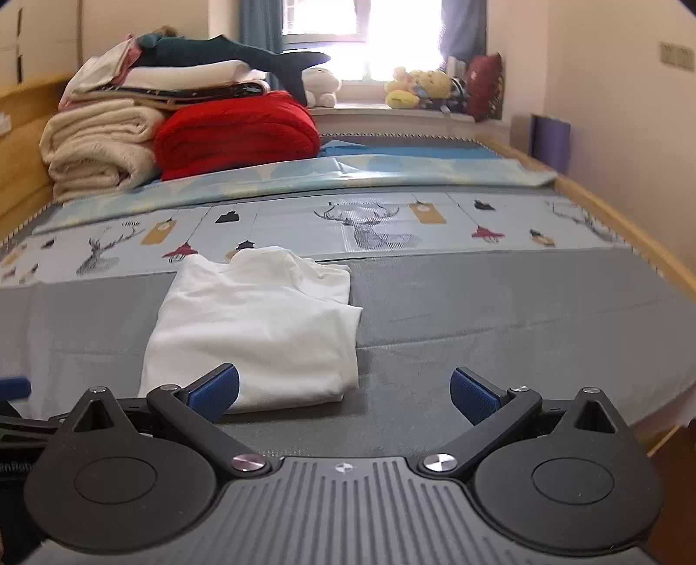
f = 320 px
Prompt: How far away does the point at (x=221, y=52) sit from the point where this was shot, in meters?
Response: 0.964m

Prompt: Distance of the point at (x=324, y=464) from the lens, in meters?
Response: 0.056m

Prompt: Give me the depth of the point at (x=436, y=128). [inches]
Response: 57.5in

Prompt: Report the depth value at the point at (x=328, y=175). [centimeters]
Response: 92.7cm

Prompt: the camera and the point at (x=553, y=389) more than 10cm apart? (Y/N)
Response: Y

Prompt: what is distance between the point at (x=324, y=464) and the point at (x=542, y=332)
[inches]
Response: 17.0in

